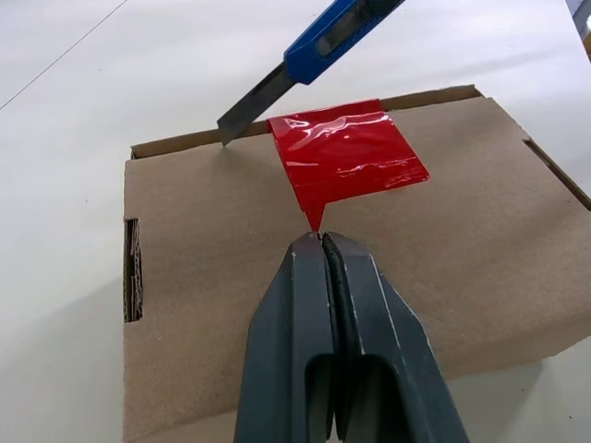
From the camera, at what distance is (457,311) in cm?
9.2

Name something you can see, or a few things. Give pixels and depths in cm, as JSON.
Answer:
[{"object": "red tape", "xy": [345, 157], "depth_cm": 12.8}]

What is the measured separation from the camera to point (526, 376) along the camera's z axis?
0.13 m

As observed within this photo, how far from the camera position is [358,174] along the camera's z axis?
12.4 cm

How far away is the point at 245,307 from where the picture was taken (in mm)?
94

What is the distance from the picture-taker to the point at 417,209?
0.11m

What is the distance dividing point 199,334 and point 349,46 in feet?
0.33

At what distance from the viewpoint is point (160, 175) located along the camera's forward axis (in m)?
0.13

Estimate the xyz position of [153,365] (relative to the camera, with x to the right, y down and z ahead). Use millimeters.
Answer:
(-33, 34, 85)

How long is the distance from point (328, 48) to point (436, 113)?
5.2 cm

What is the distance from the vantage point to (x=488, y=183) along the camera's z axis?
0.12 meters

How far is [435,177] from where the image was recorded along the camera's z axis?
122 millimetres

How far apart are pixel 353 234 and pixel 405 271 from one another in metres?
0.02

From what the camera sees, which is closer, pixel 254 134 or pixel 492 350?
pixel 492 350

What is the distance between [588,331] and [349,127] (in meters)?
0.10

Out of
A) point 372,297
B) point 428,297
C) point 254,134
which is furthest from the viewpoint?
point 254,134

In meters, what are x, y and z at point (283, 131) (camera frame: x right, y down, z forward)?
(-0.004, -0.034, 0.136)

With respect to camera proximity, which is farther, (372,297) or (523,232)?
(523,232)
